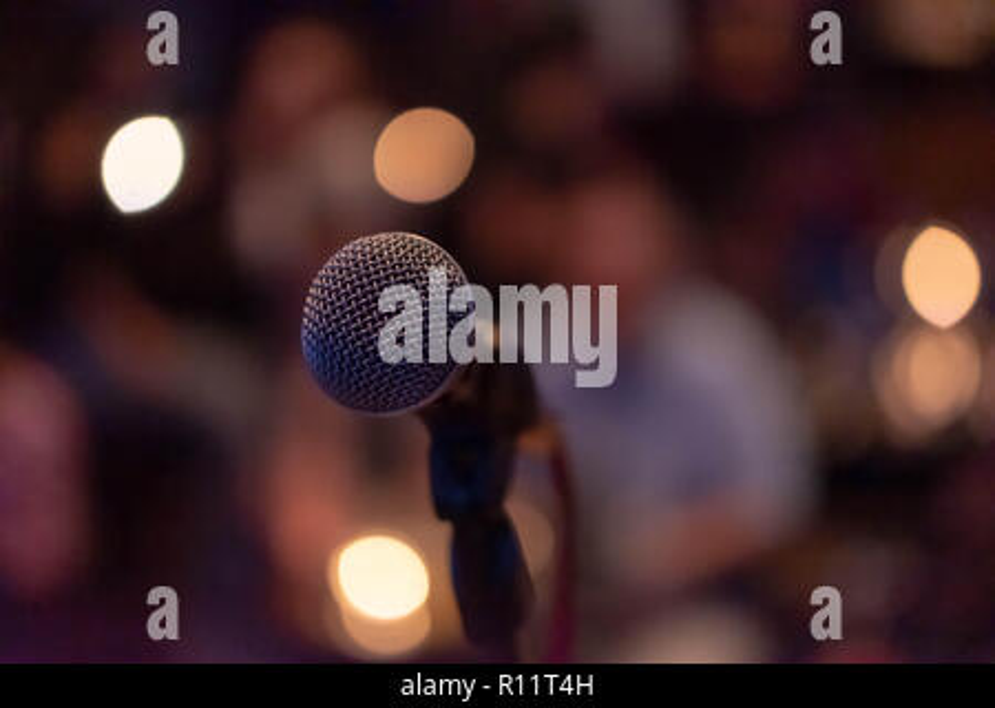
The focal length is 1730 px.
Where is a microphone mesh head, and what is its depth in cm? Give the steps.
Pixel: (363, 321)
Opposite edges: (361, 410), (388, 233)
Span in pixels = sqrt((388 - 361)^2 + (410 - 233)^2) = 179 px
Real span: about 5.1 cm
Depth = focal length * real span / span in pixels = 1730 * 5.1 / 179 = 49.3 cm
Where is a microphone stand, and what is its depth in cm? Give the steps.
Pixel: (480, 496)
Opposite edges: (478, 363), (491, 660)
Span in pixels = sqrt((491 - 478)^2 + (660 - 363)^2) = 297 px
Real span: about 8.8 cm
Depth = focal length * real span / span in pixels = 1730 * 8.8 / 297 = 51.3 cm
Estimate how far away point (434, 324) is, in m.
0.492
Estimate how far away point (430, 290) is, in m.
0.495
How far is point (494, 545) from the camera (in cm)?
51.7
